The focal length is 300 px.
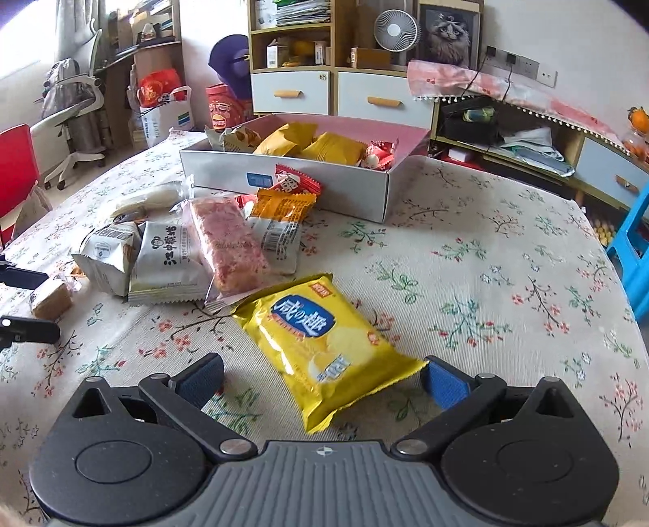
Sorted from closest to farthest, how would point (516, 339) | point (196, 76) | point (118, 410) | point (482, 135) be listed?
point (118, 410), point (516, 339), point (482, 135), point (196, 76)

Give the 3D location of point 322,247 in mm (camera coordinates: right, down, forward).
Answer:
(-3, -30, 229)

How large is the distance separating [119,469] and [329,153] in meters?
0.285

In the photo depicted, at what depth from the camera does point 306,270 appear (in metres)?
0.209

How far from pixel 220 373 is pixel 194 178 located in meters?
0.270

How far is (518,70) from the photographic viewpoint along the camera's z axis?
780 mm

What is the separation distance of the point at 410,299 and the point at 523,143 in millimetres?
1013

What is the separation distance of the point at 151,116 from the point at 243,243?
1747 millimetres

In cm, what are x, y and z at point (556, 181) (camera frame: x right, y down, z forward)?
(83.4, -38.3, 80.6)

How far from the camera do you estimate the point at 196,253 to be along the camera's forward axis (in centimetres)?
18.7

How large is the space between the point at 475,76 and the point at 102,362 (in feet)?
3.868

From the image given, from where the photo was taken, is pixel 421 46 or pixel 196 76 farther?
pixel 196 76

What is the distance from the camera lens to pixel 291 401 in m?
0.138

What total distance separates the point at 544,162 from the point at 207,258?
3.590ft

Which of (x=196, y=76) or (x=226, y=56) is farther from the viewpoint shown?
(x=196, y=76)

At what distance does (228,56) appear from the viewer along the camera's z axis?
1.032m

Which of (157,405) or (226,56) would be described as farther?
(226,56)

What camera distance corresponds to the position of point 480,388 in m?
0.079

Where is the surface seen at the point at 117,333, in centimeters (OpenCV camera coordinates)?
(-13.9, 3.1, 16.4)

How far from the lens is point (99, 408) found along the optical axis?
6.7cm

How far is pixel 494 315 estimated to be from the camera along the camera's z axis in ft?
0.589

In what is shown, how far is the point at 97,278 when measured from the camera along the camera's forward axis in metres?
0.179

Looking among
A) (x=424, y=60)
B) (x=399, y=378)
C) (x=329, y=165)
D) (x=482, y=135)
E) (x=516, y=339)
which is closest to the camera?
(x=399, y=378)
